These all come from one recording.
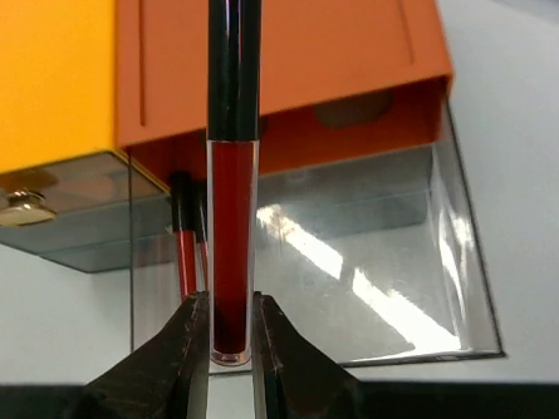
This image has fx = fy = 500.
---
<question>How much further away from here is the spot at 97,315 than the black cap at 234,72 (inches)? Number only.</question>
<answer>14.3</answer>
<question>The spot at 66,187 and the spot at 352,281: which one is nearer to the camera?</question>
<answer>spot at 66,187</answer>
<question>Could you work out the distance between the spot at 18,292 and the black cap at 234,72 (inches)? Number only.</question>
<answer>19.3</answer>
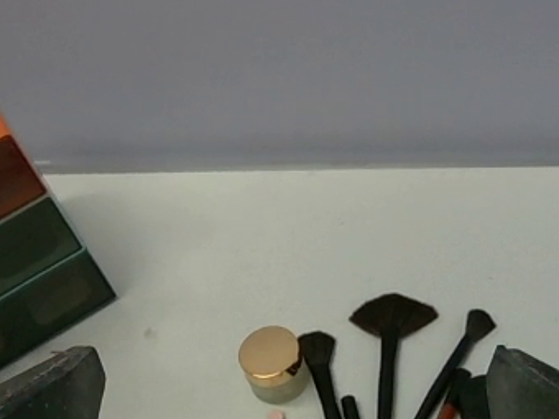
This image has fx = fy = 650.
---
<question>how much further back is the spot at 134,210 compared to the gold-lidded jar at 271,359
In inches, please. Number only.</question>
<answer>10.5</answer>
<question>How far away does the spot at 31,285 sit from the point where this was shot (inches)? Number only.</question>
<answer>25.6</answer>
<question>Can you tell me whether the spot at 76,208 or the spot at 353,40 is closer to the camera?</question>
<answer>spot at 353,40</answer>
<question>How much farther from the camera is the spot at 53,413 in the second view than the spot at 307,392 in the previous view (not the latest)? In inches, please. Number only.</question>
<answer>1.8</answer>
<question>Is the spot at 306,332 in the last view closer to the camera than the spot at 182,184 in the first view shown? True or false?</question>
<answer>False.</answer>
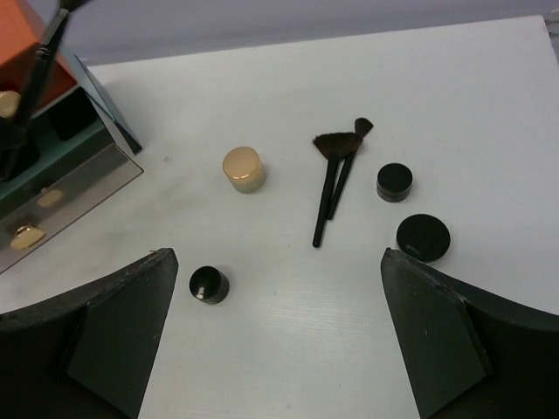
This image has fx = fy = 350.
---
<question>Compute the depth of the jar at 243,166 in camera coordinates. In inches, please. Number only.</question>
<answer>19.5</answer>
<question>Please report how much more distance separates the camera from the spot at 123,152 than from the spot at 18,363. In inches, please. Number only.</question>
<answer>19.9</answer>
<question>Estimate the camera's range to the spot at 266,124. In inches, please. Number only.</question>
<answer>22.8</answer>
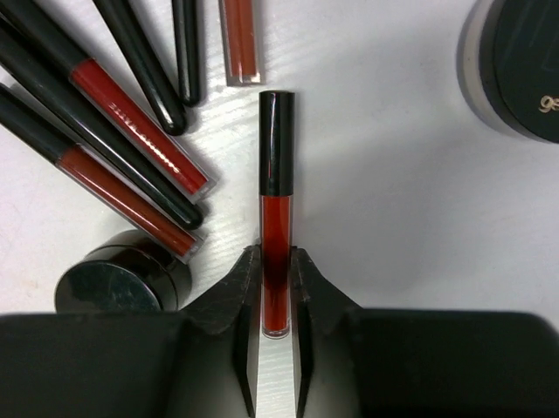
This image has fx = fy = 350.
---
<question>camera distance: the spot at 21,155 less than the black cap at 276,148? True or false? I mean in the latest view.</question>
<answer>False.</answer>
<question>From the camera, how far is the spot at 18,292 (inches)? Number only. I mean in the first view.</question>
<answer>19.6</answer>
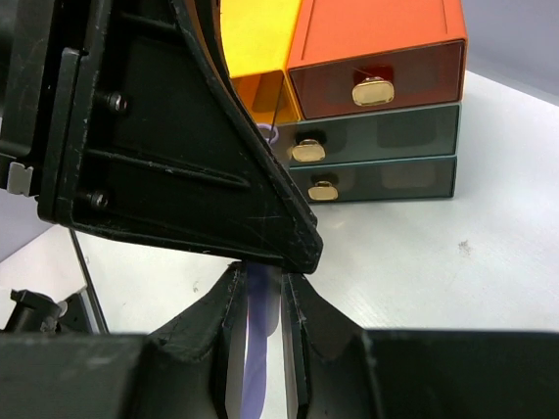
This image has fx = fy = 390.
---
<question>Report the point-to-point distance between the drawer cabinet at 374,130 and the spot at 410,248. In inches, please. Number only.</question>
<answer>6.2</answer>
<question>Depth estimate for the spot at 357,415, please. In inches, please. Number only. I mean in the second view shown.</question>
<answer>21.4</answer>
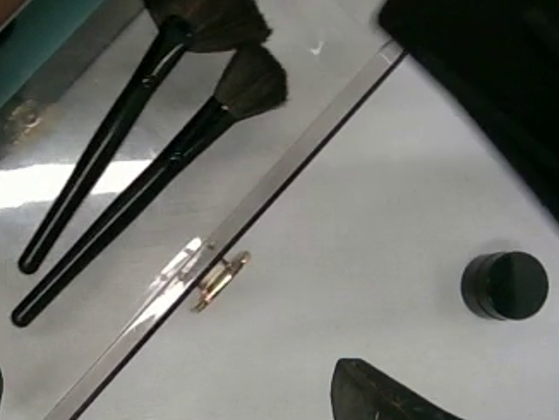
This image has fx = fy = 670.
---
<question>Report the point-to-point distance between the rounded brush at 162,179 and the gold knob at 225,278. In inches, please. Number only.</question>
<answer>4.4</answer>
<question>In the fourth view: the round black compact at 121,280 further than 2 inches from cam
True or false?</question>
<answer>True.</answer>
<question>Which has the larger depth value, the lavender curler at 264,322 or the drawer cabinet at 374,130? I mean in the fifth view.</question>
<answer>drawer cabinet</answer>
